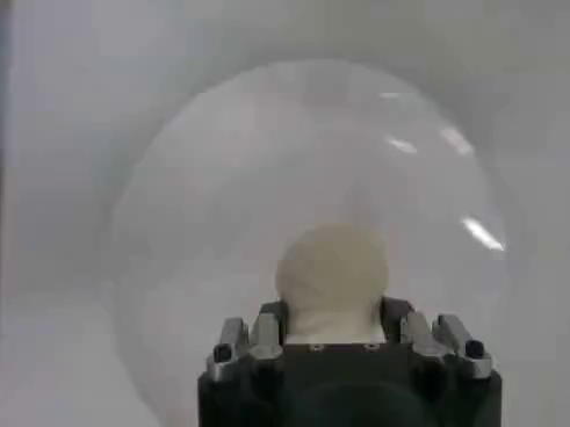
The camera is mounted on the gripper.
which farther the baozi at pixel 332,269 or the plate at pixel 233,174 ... plate
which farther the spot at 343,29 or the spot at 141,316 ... spot at 343,29
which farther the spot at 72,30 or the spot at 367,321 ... spot at 72,30
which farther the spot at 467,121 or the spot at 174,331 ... spot at 467,121
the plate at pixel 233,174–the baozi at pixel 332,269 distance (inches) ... 5.0
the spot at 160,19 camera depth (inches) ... 11.1
